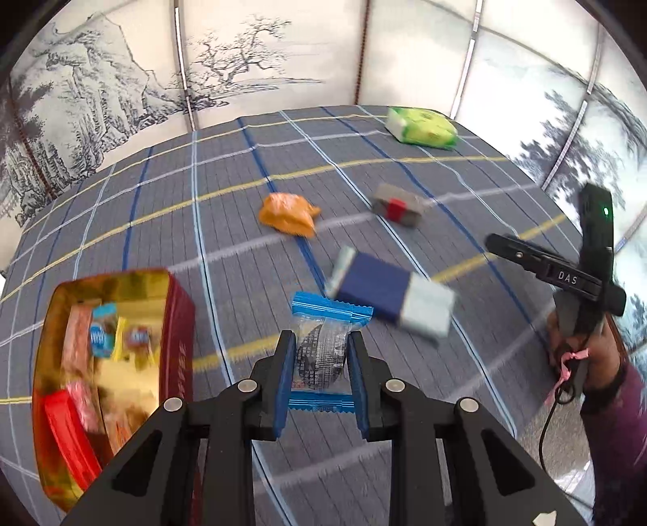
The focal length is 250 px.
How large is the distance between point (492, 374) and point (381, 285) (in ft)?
0.475

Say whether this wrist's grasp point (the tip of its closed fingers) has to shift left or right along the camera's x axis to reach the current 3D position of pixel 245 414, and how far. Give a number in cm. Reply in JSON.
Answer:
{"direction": "left", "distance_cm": 2.3}

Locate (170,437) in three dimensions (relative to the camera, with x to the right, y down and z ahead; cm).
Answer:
(-4.1, 4.4, 4.7)

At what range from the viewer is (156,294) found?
0.202 meters

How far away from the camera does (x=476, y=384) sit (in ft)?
0.593

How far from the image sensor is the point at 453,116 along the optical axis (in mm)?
802

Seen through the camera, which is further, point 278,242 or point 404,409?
point 278,242

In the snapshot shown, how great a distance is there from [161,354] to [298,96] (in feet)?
2.358

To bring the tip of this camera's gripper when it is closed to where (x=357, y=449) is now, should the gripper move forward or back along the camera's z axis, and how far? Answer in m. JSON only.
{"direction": "forward", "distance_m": 0.022}

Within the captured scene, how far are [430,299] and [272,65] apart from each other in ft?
2.215

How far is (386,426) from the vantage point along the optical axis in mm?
62

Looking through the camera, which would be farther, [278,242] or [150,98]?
[150,98]

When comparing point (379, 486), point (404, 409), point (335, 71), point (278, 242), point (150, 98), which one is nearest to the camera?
point (404, 409)

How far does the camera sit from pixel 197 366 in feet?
0.594

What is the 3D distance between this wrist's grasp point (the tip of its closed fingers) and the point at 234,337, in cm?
10.2

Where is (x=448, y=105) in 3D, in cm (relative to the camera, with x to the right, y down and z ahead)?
(51.9, -69.7, 74.8)

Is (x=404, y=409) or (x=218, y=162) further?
(x=218, y=162)

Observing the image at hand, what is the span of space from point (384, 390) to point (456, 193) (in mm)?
372

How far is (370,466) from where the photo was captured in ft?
0.473

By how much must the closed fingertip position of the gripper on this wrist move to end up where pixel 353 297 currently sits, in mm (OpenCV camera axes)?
(27, -16, 80)

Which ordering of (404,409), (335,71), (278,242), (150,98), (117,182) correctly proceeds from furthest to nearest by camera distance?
(335,71) > (150,98) > (117,182) > (278,242) > (404,409)

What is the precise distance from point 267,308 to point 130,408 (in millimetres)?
161

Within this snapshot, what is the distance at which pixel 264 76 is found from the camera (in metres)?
0.496

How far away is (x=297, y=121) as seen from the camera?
1.507 feet

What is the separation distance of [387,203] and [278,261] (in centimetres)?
14.0

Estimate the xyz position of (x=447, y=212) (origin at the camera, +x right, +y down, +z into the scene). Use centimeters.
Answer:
(17.5, -8.8, 31.0)

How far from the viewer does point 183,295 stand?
18.7 cm
